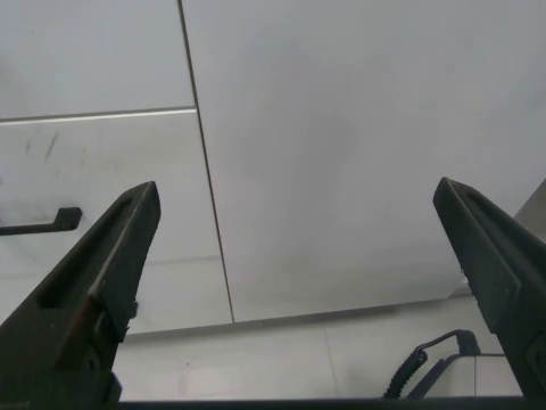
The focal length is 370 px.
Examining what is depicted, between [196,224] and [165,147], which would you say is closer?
[165,147]

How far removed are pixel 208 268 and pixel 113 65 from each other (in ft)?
0.950

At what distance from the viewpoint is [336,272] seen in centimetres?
54.8

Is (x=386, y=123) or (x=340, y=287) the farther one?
(x=340, y=287)

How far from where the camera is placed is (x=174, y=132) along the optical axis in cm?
31.6

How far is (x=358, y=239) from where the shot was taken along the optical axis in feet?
1.599

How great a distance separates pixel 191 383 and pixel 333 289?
31.7 cm

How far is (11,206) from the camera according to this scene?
14.07 inches

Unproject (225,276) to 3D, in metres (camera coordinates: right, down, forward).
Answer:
(-0.067, 0.099, 0.515)

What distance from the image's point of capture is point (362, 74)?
30.0 cm

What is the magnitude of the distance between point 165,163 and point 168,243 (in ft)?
0.418

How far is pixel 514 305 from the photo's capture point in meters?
0.087

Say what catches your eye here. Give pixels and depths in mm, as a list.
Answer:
- drawer handle (23, 220): 373 mm

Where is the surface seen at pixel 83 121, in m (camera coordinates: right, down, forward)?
(-0.152, -0.067, 0.296)

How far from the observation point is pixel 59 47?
0.252 m

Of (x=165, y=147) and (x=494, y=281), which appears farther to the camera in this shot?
(x=165, y=147)

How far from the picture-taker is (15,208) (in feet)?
1.183

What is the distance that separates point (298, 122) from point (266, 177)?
70 mm
